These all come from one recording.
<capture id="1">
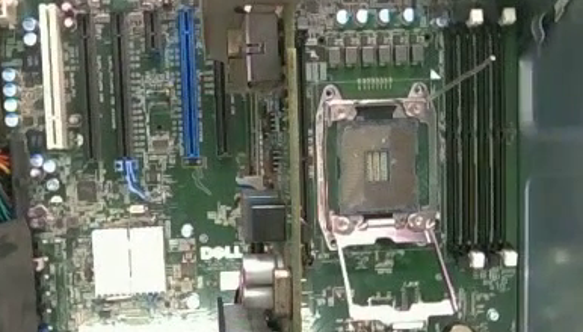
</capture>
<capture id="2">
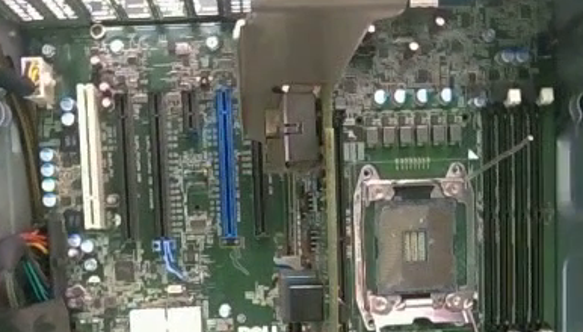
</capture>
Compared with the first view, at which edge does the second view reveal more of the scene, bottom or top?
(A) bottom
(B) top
B
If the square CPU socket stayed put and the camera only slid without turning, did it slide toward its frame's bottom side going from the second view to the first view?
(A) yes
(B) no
A
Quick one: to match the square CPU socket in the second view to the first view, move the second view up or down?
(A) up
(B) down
A
